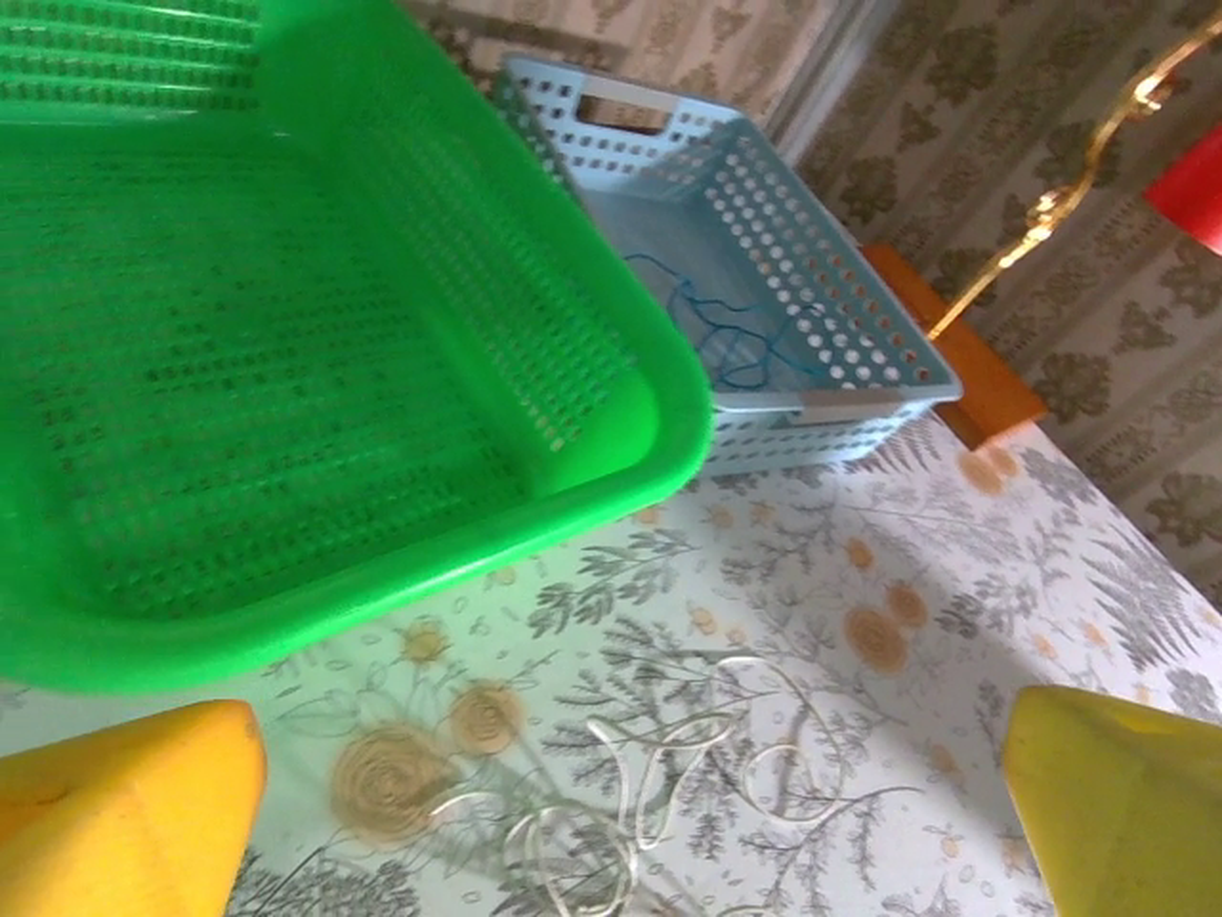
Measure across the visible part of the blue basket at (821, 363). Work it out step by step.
Real span ≈ 29.8 cm
Opposite edges: (638, 85), (848, 458)
Span in the image = √((848 − 638)² + (458 − 85)²) = 428 px
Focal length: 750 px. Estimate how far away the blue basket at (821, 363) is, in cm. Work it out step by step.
Depth = focal length × real span ÷ span in the image = 750 × 29.8 ÷ 428 = 52.2 cm
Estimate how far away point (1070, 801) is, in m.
0.081
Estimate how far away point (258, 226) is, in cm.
39.2
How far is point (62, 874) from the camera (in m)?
0.064
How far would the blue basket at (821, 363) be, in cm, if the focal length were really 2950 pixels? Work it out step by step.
Depth = focal length × real span ÷ span in the image = 2950 × 29.8 ÷ 428 = 205.4 cm
